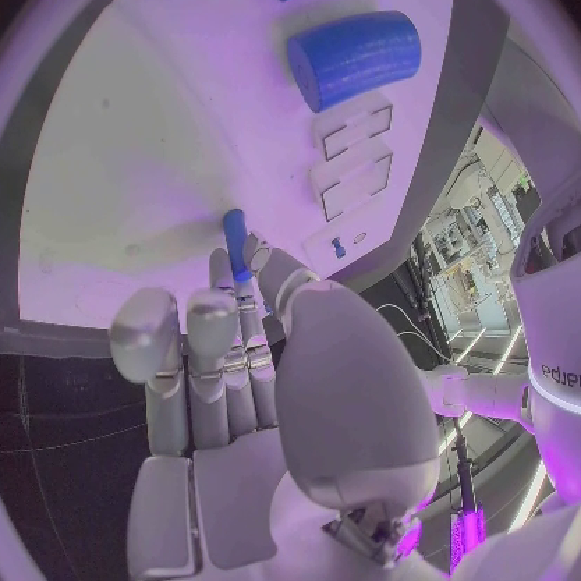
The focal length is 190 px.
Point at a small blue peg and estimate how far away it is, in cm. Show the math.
Pixel: (234, 241)
Edge pixels: (232, 211), (242, 281)
Size in pixels = sqrt((242 - 232)**2 + (281 - 211)**2) = 71 px
Real size ~ 4.6 cm
Distance from the camera = focal length * real size / size in pixels = 190 * 4.6 / 71 = 12.3 cm
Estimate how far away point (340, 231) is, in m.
0.231
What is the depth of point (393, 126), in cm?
11.3
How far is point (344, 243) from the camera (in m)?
0.265
